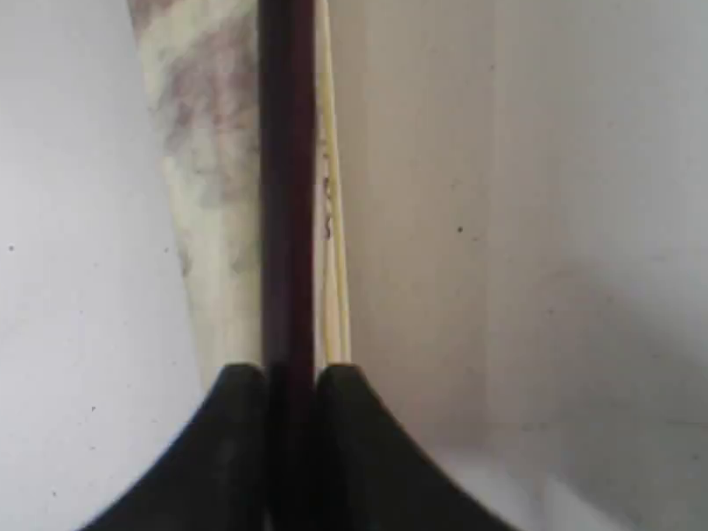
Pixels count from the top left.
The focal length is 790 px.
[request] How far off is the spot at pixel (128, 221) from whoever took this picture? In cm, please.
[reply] 22.1 cm.
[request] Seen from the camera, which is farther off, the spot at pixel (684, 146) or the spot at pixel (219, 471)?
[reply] The spot at pixel (684, 146).
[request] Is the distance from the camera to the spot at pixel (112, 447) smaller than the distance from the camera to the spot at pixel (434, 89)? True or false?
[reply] False.
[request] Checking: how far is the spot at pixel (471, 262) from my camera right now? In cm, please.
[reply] 13.8 cm.
